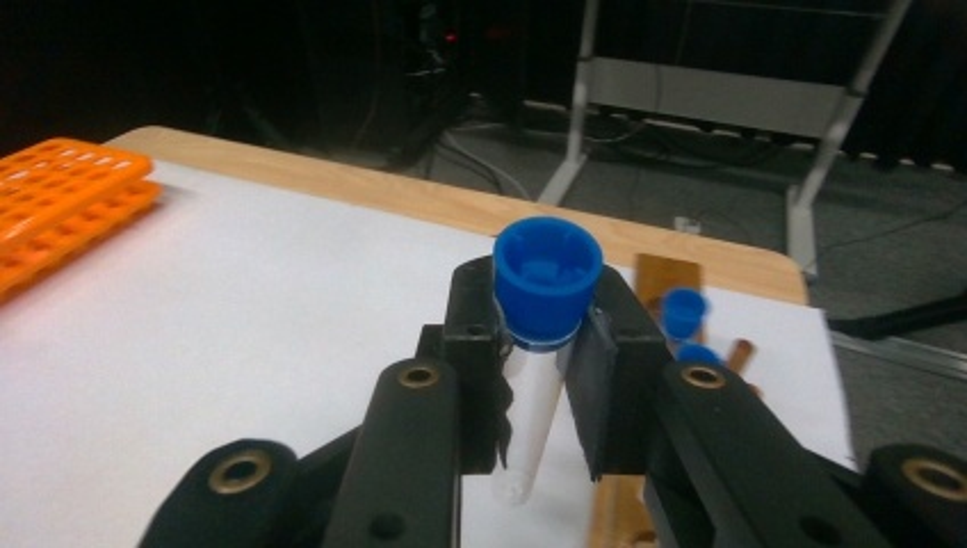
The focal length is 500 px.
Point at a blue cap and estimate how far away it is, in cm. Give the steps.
Position in the image: (548, 261)
Opposite edges: (547, 218), (547, 343)
Size in the image = 343 - 218 = 125 px
Real size: about 2.2 cm
Distance = focal length * real size / size in the image = 500 * 2.2 / 125 = 8.8 cm
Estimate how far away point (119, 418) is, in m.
0.29
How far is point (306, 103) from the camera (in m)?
1.53
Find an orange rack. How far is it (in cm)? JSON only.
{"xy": [76, 188], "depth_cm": 41.1}
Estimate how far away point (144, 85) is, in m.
1.33
